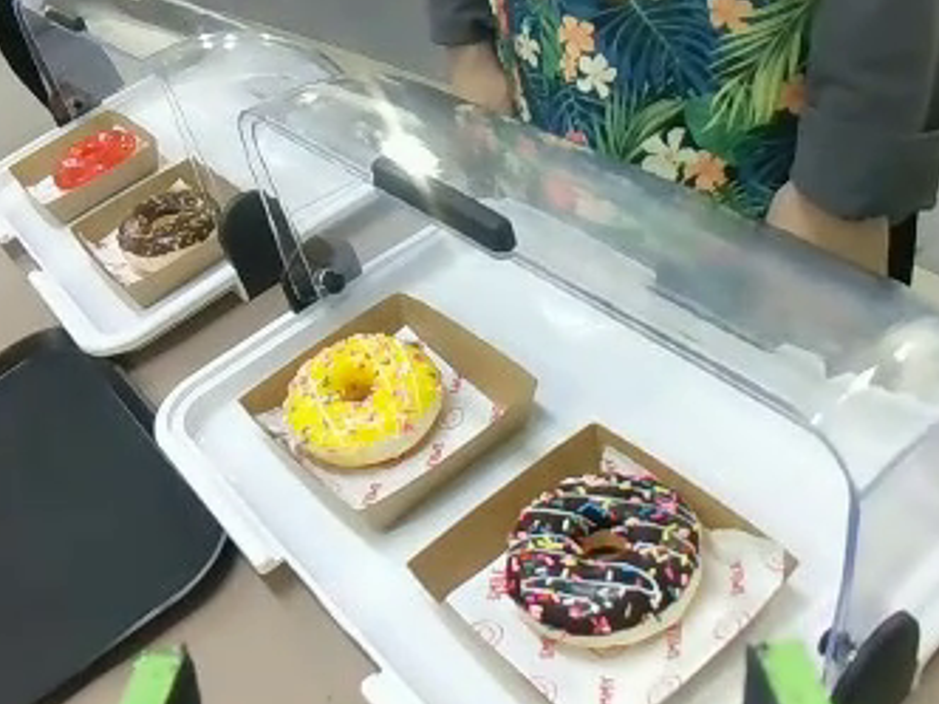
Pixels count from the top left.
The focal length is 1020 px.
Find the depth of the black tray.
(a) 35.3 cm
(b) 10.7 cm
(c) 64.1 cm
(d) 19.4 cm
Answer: (c) 64.1 cm
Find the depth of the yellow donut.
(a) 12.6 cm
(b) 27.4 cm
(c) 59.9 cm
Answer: (c) 59.9 cm
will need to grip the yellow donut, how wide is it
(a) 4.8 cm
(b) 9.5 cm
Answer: (b) 9.5 cm
